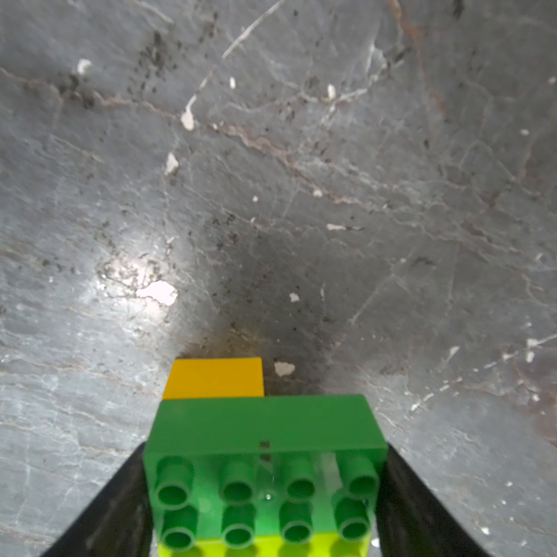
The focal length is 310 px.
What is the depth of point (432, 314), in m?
0.106
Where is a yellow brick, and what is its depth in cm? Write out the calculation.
Location: (213, 378)
Endpoints: (167, 380), (262, 376)
Size in pixels = √((262 - 167)² + (380 - 376)²) = 95 px
Physical size ≈ 3.1 cm
Depth = focal length · physical size / size in pixels = 310 · 3.1 / 95 = 10.1 cm
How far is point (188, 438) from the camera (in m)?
0.091
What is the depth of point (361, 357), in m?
0.110
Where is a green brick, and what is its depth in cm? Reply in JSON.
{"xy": [266, 429], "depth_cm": 9.5}
